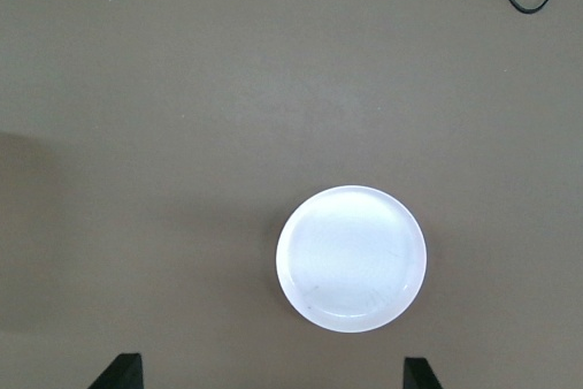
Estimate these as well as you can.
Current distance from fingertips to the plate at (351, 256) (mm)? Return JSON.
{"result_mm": 406}
